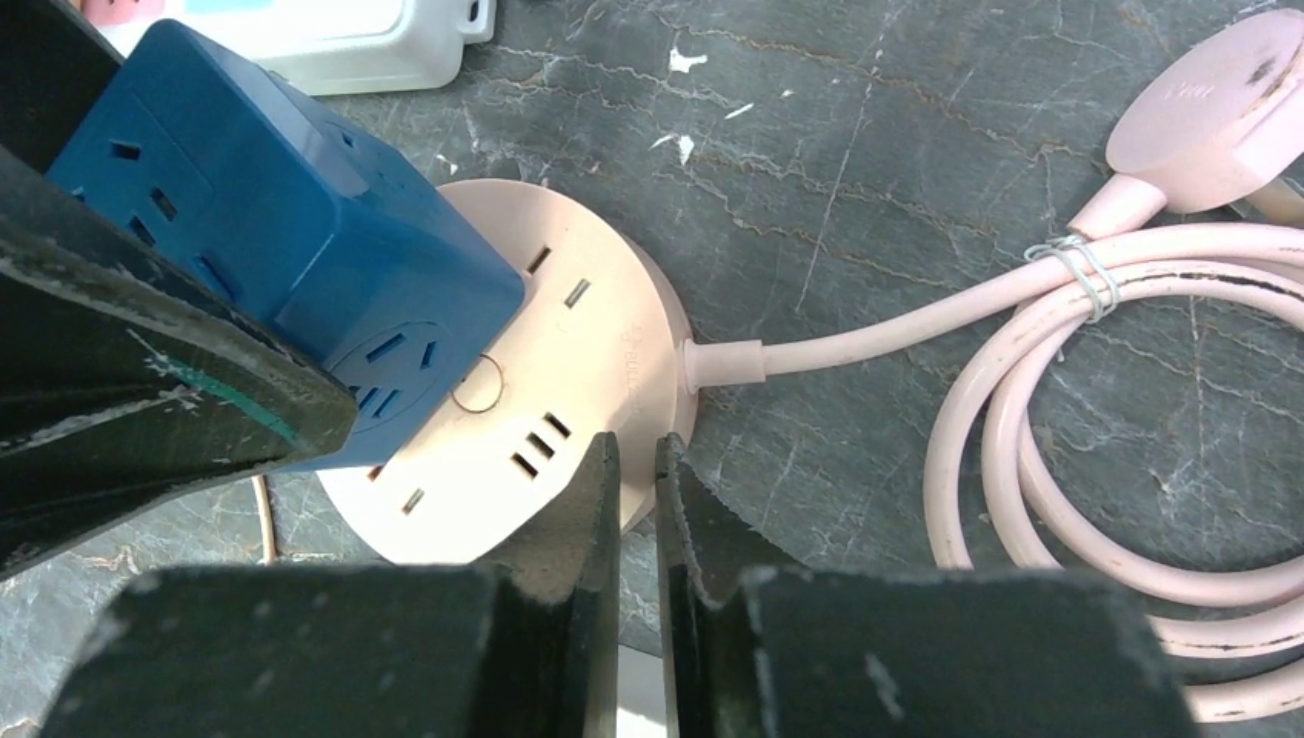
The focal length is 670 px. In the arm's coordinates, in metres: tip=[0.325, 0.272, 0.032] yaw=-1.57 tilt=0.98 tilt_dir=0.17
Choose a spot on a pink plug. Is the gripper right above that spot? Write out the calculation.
Pink plug: at (1206, 139)
Spot straight below the gripper: (670, 441)
Gap right in the picture ≈ 0.115 m
Gap up in the picture ≈ 0.062 m
Picture right, in the arm's axes = (cos(yaw), sin(yaw)) = (cos(-1.57), sin(-1.57)) = (0.001, -1.000)
Picture up, in the arm's axes = (-sin(yaw), cos(yaw)) = (1.000, 0.001)
Move = gap right × picture right + gap up × picture up = 0.115 × (0.001, -1.000) + 0.062 × (1.000, 0.001) = (0.062, -0.115) m
New position = tip + move = (0.325, 0.272) + (0.062, -0.115) = (0.387, 0.157) m
Distance to move = √(0.062² + (-0.115)²) = 0.131 m
Lined up (within 0.02 m)? 0.131 ≥ 0.02, so no
